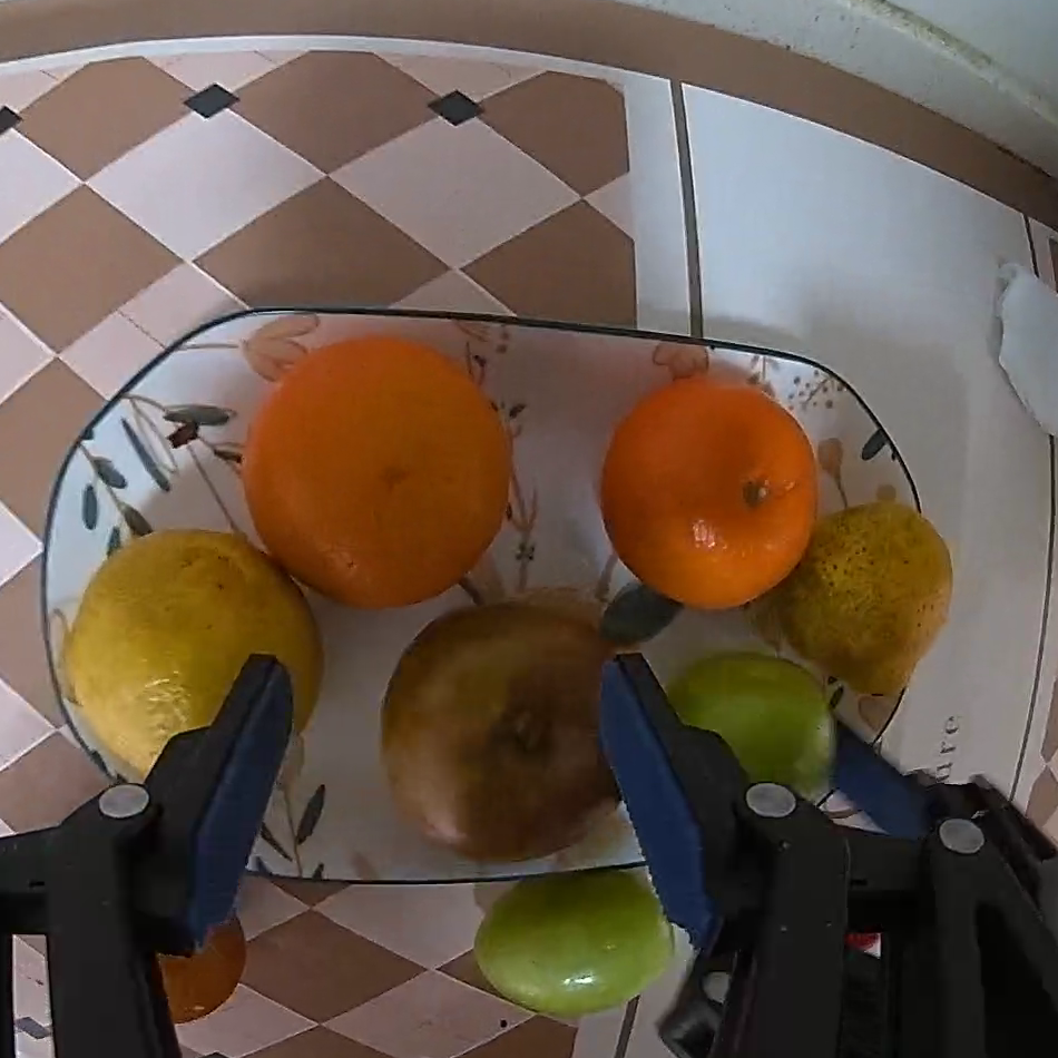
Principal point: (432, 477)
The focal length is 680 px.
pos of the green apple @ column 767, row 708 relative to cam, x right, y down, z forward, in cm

(8.5, 5.8, 15.7)

